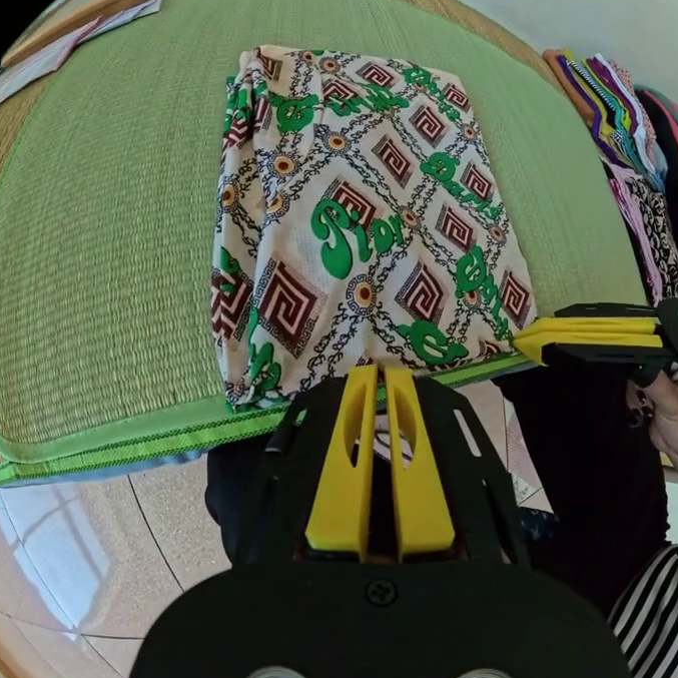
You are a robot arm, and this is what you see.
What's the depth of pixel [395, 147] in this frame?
53.4cm.
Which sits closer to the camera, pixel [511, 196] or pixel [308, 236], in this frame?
Pixel [308, 236].
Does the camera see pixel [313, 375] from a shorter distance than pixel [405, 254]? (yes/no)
Yes.
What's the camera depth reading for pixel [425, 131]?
57.4cm.
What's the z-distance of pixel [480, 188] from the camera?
60.7cm.
